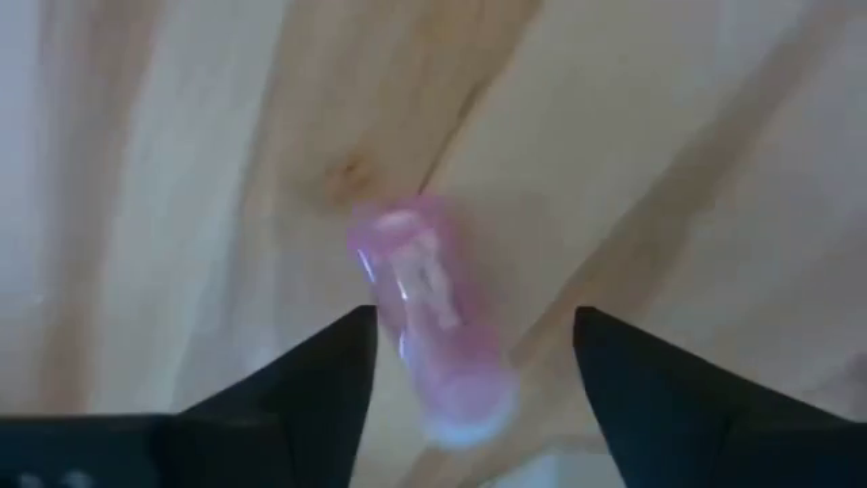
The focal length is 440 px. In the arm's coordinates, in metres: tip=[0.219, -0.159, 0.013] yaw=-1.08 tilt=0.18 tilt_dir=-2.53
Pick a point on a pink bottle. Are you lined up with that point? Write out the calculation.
Pink bottle: at (432, 315)
Spot straight below the gripper: (473, 296)
Error right in the picture ≈ -0.011 m
Error up in the picture ≈ -0.003 m
Picture right, in the arm's axes = (cos(yaw), sin(yaw)) = (cos(-1.08), sin(-1.08)) = (0.471, -0.882)
Picture up, in the arm's axes = (-sin(yaw), cos(yaw)) = (0.882, 0.471)
Move = error right * picture right + error up * picture up = -0.011 * (0.471, -0.882) + (-0.003) * (0.882, 0.471) = (-0.008, 0.008) m
New position = tip + move = (0.219, -0.159) + (-0.008, 0.008) = (0.211, -0.151) m
Distance to move = sqrt((-0.008)^2 + 0.008^2) = 0.011 m
Lined up (within 0.02 m)? 0.011 < 0.02, so yes
